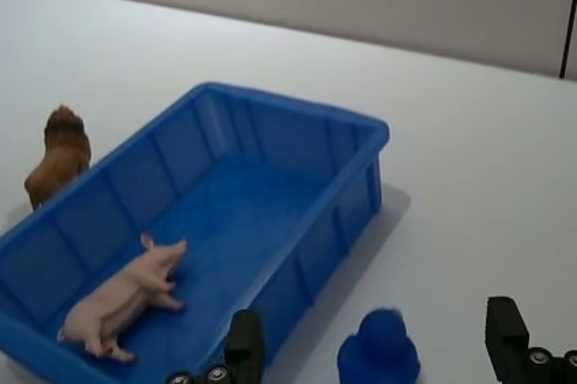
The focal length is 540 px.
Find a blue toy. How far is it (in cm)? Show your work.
Position in the image: (377, 360)
Edge pixels: (339, 375), (413, 343)
Apparent span = sqrt((413 - 339)**2 + (375 - 343)**2) = 81 px
Real span ~ 4.5 cm
Depth = focal length * real span / apparent span = 540 * 4.5 / 81 = 30.0 cm
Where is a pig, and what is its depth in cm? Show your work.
Position in the image: (95, 320)
Edge pixels: (87, 351), (185, 247)
Apparent span = sqrt((185 - 87)**2 + (351 - 247)**2) = 143 px
Real span ~ 9.1 cm
Depth = focal length * real span / apparent span = 540 * 9.1 / 143 = 34.4 cm
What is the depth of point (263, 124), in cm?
43.9
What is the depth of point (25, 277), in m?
0.34
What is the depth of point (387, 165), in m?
0.46
